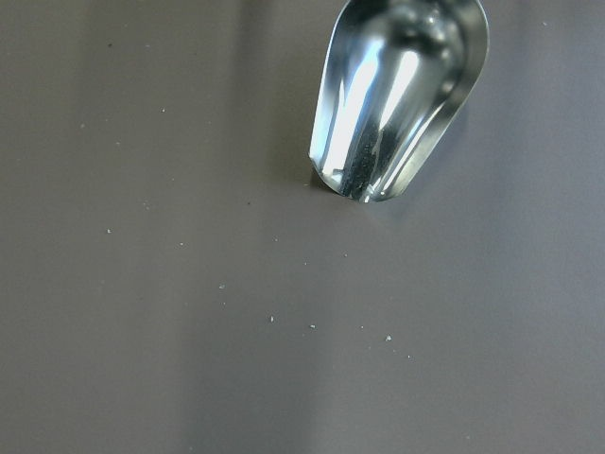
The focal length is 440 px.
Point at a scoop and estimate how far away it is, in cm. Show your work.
Location: (406, 59)
Edge pixels: (321, 81), (459, 109)
Apparent size = √((459 − 321)² + (109 − 81)²) = 141 px
True size ≈ 9.0 cm
Depth = focal length × true size / apparent size = 440 × 9.0 / 141 = 28.1 cm
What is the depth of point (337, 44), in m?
0.283
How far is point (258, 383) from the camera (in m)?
0.301
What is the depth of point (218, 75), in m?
0.324
